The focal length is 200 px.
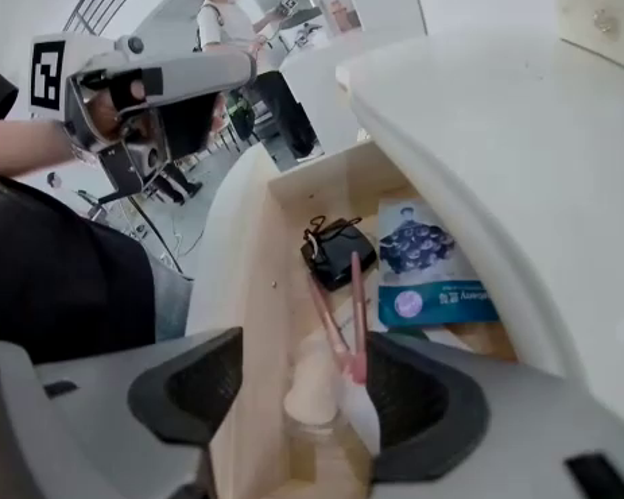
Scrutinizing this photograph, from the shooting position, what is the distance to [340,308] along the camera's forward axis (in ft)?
0.653

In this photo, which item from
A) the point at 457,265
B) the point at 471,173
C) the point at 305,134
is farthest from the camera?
the point at 305,134

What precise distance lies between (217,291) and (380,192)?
0.211 metres

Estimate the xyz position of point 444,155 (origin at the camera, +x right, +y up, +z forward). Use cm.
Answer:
(6.0, 4.1, 7.7)

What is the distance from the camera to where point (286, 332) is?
0.634 feet

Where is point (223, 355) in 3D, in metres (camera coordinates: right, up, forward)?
(-0.034, -0.042, 0.072)

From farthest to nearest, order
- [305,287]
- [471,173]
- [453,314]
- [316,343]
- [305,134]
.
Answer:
1. [305,134]
2. [305,287]
3. [316,343]
4. [453,314]
5. [471,173]

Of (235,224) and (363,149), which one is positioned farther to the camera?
(363,149)

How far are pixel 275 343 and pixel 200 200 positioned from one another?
93.50 inches

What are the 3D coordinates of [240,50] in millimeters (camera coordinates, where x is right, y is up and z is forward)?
(-45, 127, 92)

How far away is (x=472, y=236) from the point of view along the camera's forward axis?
6.2 cm

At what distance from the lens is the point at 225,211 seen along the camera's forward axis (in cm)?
19.6

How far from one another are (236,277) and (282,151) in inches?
76.77

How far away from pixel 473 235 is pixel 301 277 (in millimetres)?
190

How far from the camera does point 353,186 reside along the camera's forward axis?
0.237 metres

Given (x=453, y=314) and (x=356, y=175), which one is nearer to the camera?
(x=453, y=314)

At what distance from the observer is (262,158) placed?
0.256 m

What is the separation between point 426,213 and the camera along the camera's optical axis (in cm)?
20.3

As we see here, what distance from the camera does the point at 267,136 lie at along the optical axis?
6.869 ft

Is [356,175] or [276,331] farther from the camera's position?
[356,175]

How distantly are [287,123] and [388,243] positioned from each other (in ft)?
4.572

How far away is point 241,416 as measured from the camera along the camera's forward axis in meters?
0.111

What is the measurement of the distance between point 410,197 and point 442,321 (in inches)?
5.69
